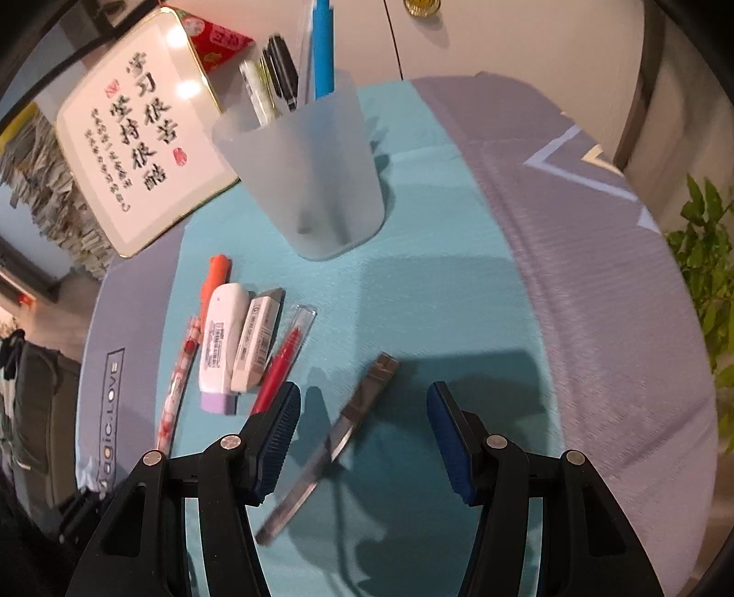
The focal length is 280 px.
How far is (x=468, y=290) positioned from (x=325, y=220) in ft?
0.28

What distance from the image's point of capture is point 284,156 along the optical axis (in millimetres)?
102

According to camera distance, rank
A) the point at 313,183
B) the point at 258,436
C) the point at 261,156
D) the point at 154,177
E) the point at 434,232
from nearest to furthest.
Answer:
the point at 258,436
the point at 261,156
the point at 313,183
the point at 434,232
the point at 154,177

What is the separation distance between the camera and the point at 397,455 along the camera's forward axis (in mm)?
117

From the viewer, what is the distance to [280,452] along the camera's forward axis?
0.09m

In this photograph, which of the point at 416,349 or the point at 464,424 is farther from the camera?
the point at 416,349

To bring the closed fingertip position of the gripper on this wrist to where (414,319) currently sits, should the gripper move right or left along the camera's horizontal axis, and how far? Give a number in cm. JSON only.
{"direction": "right", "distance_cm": 2.4}

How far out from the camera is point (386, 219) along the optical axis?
0.572 feet

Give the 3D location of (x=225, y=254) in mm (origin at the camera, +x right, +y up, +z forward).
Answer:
(-109, 46, 197)

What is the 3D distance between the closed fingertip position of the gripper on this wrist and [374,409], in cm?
1.0

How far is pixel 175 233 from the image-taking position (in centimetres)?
23.1

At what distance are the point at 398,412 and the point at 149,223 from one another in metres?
0.30

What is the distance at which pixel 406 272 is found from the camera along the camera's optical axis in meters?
0.15

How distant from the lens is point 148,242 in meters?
0.24

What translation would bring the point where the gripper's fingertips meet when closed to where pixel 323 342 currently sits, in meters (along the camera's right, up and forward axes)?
(-0.023, 0.021, 0.020)

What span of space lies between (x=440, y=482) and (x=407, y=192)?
6.89 inches

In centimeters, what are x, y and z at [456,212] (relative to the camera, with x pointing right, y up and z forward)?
(5.8, 6.4, 16.5)

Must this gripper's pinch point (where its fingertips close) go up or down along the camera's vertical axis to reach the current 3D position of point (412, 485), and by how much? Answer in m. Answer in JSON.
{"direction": "down", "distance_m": 0.041}

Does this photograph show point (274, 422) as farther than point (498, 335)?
No

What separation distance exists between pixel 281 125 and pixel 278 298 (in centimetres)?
9.9

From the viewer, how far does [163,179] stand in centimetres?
20.6

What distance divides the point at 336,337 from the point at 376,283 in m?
0.04

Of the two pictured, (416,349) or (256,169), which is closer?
(256,169)

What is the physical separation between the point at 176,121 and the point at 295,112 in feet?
0.68

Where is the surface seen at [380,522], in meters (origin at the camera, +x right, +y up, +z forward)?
(0.007, -0.096, 0.105)

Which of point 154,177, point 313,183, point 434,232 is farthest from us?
point 154,177

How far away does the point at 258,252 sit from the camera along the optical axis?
18.8cm
